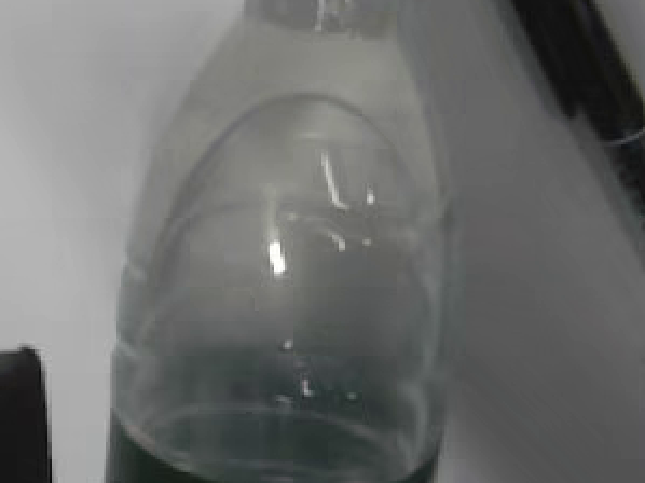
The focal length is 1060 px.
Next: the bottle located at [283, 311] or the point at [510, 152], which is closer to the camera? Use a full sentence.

The bottle located at [283, 311] and the point at [510, 152] differ in depth, and the closer of them is the bottle located at [283, 311].

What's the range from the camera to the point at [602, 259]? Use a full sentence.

Looking through the camera, the point at [602, 259] is about 22.1 cm away.

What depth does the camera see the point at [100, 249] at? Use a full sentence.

The depth of the point at [100, 249] is 22.1 cm.

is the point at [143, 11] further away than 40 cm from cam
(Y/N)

N.

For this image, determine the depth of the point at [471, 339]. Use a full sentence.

The point at [471, 339] is at a depth of 22.7 cm.

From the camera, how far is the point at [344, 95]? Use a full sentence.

The point at [344, 95] sits 21.0 cm from the camera.

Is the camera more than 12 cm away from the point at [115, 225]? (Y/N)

Y.

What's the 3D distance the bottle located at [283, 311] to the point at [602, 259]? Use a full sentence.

The distance from the bottle located at [283, 311] to the point at [602, 259] is 8.3 cm.

